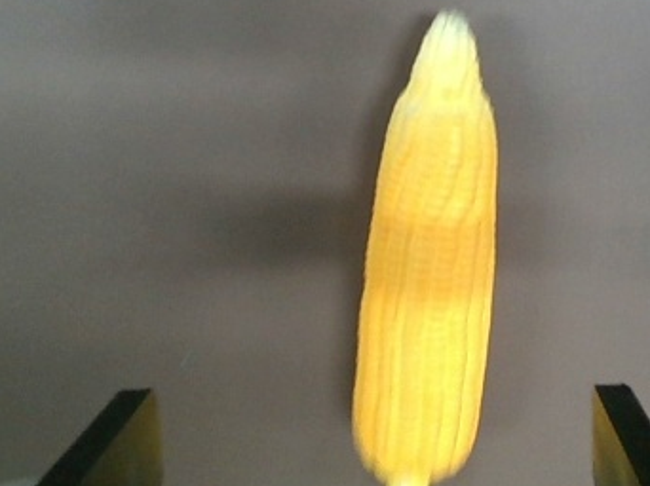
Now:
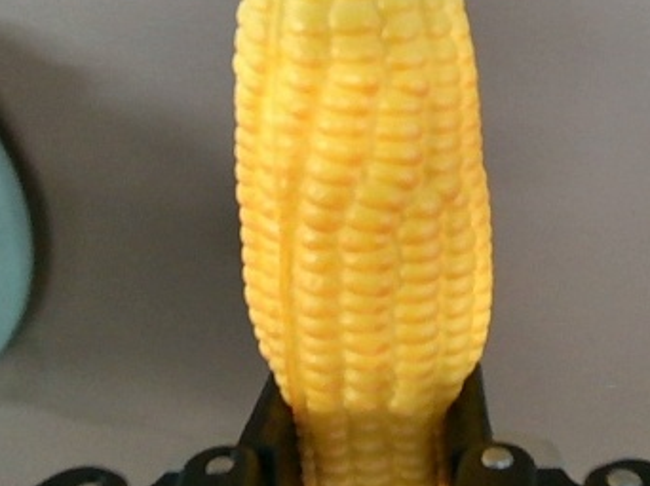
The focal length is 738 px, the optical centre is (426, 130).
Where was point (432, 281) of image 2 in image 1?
moved
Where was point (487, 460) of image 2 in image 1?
on the gripper
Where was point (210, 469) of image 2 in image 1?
on the gripper
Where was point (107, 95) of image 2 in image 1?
out of view
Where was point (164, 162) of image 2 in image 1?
out of view
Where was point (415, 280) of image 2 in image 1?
moved
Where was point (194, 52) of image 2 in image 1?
out of view
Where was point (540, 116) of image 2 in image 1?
[25, 22]
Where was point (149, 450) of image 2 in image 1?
out of view
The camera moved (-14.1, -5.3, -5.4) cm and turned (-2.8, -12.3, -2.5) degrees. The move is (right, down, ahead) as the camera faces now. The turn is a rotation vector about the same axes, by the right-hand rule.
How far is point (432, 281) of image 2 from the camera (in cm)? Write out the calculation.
Same point in image 1: it moved, so can't triangulate
Depth by eye ≈ 12.3 cm
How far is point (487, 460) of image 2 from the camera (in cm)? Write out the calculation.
Same point in image 1: it moves with the camera, so can't triangulate
Depth by eye ≈ 11.6 cm
